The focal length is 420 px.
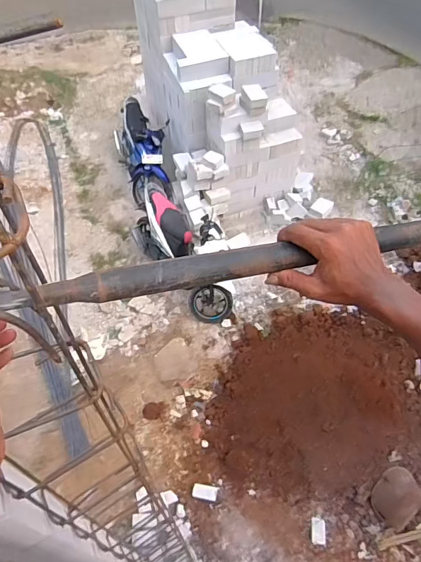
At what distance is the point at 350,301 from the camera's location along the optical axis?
1.426 ft

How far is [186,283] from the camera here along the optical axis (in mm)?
413

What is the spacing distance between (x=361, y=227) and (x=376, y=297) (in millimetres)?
73

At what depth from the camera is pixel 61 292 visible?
0.376 meters

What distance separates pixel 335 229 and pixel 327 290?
0.063 meters

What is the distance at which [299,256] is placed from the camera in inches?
17.56

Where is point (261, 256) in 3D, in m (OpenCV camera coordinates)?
(0.053, -0.026, 0.434)

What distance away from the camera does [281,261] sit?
442mm

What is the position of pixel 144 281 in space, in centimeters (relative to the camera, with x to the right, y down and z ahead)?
(-6.1, 0.0, 39.6)

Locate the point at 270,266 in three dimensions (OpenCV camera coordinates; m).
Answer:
(0.063, -0.016, 0.438)

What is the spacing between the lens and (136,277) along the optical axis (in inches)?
15.53

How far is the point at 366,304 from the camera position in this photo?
0.428 metres

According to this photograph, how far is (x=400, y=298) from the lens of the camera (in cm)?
42.2

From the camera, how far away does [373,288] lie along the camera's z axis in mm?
424
